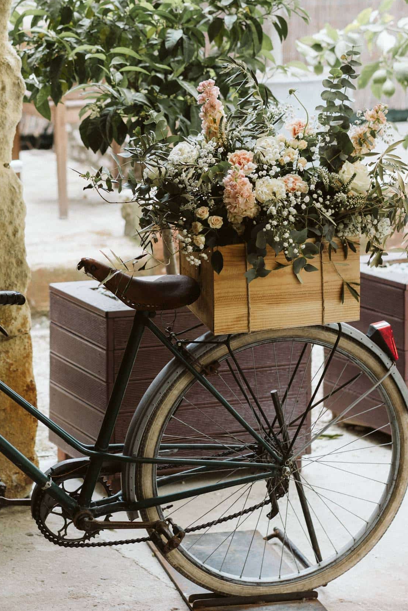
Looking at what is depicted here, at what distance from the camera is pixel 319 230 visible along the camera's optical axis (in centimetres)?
232

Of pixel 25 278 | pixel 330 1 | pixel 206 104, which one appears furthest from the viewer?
pixel 330 1

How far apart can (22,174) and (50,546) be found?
513 centimetres

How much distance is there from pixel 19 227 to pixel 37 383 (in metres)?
1.50

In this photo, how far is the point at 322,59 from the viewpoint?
3957 millimetres

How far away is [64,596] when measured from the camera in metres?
2.64

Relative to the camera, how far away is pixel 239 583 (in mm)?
2572

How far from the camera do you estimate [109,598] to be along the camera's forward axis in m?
2.64

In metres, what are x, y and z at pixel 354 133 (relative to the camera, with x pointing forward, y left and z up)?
(2.38, -0.33, 0.38)

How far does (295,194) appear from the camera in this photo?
229 centimetres

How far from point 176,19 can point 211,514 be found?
146cm

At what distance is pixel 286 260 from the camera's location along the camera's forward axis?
7.77 ft

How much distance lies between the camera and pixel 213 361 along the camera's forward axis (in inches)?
97.6

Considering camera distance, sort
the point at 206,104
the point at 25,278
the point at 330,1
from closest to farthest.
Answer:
the point at 206,104 → the point at 25,278 → the point at 330,1

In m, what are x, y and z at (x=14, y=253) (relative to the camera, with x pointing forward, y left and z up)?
(2.94, 0.51, 0.14)

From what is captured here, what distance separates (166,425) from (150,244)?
0.62 m

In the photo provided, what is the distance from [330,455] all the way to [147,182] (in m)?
1.40

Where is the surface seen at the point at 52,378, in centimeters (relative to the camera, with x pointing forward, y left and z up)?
(336, 46, -22)

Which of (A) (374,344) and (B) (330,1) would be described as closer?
(A) (374,344)

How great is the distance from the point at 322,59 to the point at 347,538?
1.80m

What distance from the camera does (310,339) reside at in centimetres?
254

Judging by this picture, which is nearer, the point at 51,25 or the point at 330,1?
the point at 51,25
